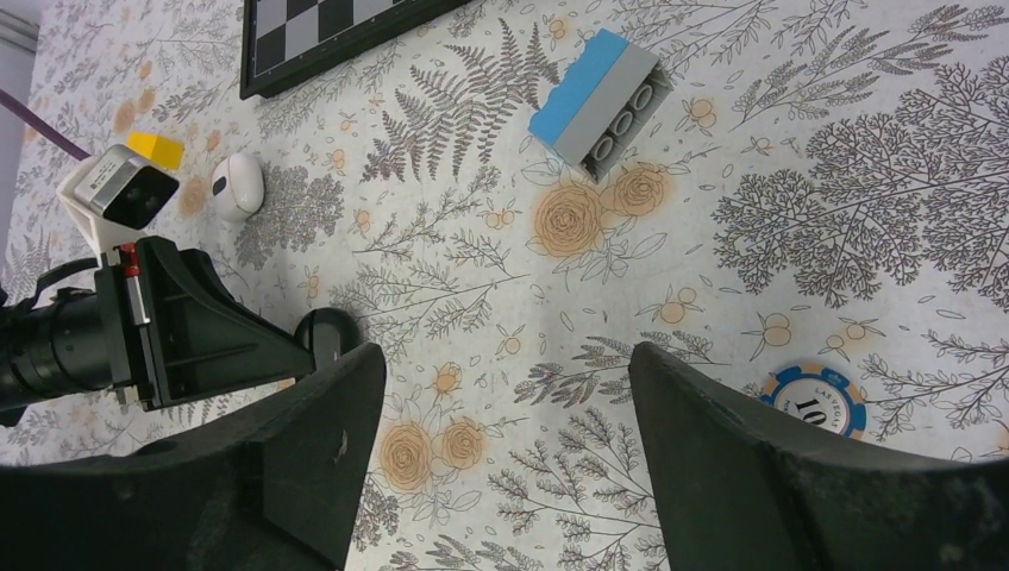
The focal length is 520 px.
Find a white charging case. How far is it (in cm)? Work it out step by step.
Pixel: (236, 186)
Edge pixels: (229, 156), (248, 216)
Size in pixels = √((248 - 229)² + (216 - 156)²) = 63 px
Real size ≈ 5.1 cm
Depth = focal length · real size / size in pixels = 520 · 5.1 / 63 = 42.1 cm
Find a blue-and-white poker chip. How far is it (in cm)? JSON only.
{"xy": [813, 399], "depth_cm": 22.2}
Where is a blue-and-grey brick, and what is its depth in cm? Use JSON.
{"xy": [600, 95], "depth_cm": 25.7}
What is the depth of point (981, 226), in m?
0.205
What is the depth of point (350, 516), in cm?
11.9
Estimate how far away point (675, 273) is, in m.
0.258
